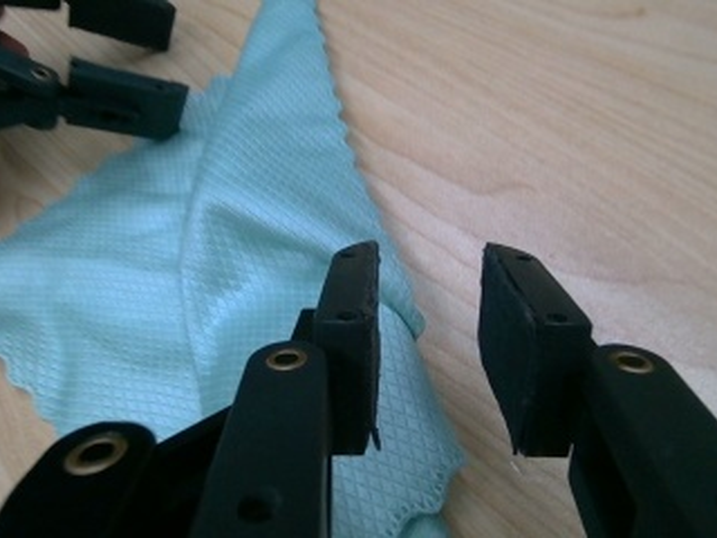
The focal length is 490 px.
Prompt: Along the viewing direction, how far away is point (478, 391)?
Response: ~0.13 metres

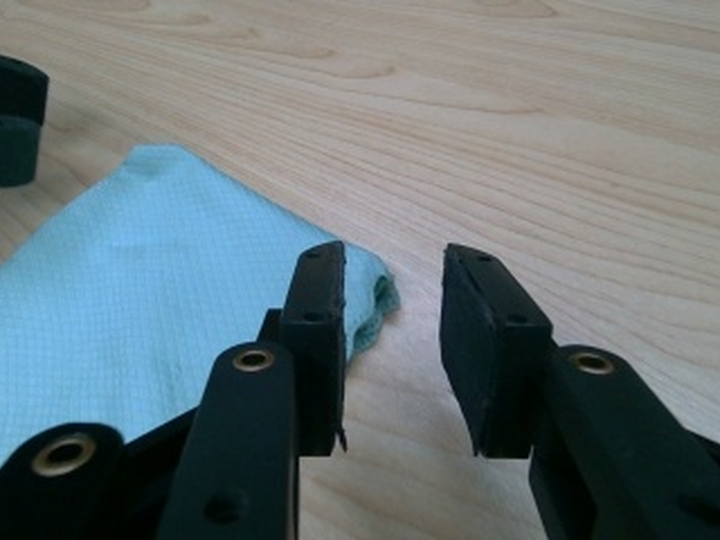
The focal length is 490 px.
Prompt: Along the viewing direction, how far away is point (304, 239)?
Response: ~0.16 metres

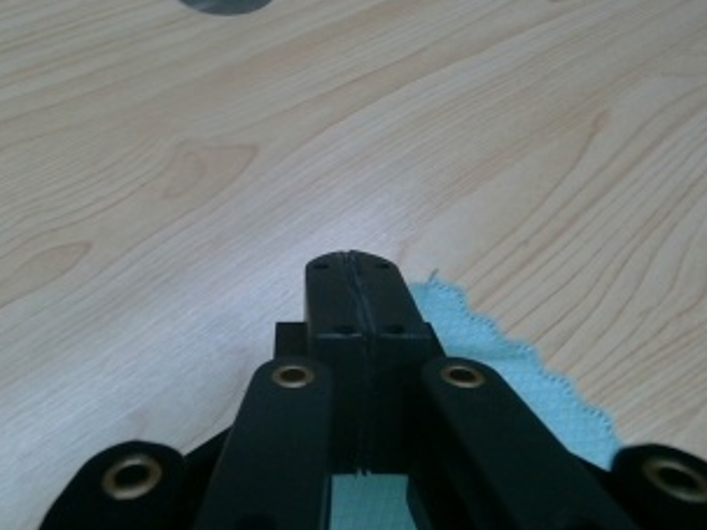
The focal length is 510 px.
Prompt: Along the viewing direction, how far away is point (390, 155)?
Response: ~0.19 metres

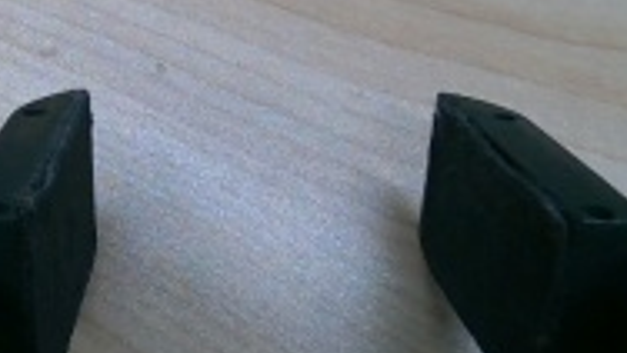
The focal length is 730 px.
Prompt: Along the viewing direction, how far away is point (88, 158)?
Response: ~0.09 metres

